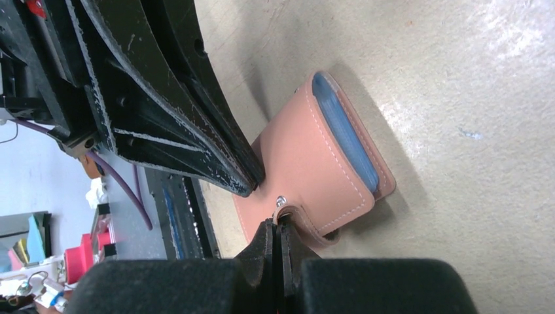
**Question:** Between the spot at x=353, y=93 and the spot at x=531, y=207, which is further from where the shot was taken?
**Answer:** It would be the spot at x=353, y=93.

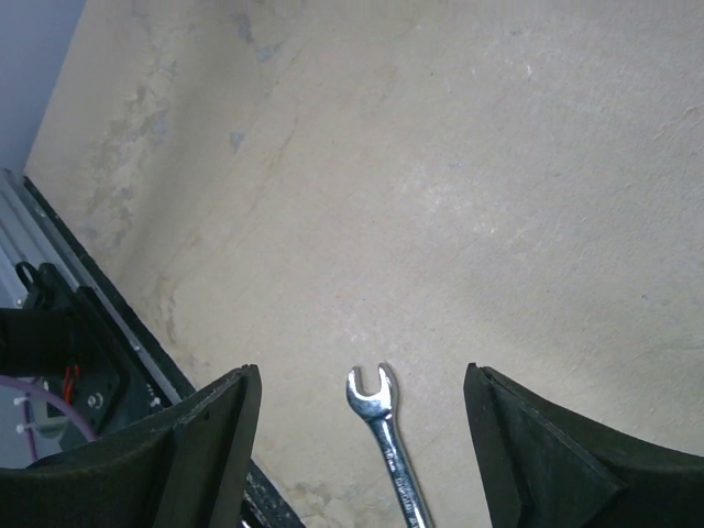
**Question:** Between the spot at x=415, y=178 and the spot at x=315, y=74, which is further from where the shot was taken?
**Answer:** It would be the spot at x=315, y=74.

